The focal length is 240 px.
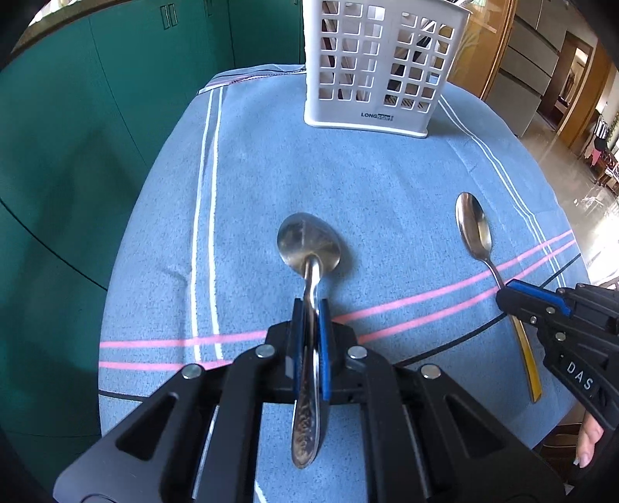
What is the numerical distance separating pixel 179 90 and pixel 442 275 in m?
0.959

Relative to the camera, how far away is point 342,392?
0.211 feet

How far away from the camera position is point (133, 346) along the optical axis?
0.365 ft

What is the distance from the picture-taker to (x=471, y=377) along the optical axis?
0.109 m

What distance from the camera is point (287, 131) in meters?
0.216

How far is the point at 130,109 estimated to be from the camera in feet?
1.357

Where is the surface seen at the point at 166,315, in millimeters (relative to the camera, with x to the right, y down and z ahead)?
(-90, 43, 124)

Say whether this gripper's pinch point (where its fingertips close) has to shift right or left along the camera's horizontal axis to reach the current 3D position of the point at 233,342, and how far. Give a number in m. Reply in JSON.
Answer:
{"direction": "left", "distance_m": 0.042}

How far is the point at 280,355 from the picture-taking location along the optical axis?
3.16 inches

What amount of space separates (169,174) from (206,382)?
0.190 meters

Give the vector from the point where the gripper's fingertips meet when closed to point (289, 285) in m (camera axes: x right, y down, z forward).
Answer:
(-0.012, -0.012, 0.009)

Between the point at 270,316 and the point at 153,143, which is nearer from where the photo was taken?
the point at 270,316

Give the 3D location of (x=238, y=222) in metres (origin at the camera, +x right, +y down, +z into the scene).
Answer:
(-0.050, -0.016, 0.160)

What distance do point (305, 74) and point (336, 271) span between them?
11.85 inches

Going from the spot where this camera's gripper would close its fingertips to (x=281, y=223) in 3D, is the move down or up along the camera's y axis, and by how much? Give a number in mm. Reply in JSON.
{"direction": "up", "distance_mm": 49}

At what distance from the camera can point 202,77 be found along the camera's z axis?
0.787 meters

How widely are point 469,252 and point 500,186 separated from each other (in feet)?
0.410

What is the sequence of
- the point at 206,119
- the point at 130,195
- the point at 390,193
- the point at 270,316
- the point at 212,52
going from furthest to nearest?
the point at 212,52 > the point at 130,195 > the point at 206,119 > the point at 390,193 > the point at 270,316

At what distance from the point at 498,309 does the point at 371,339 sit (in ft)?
0.346

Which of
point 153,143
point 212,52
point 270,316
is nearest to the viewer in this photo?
point 270,316

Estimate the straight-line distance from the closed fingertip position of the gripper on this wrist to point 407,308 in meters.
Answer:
0.060

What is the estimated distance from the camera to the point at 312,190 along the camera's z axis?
17.7 cm

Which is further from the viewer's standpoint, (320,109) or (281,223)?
(320,109)

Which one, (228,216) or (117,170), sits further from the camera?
(117,170)

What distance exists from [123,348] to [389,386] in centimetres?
15.6

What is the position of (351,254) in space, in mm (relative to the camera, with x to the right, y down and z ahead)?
(26, 5, 151)

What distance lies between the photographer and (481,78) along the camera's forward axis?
2.252 ft
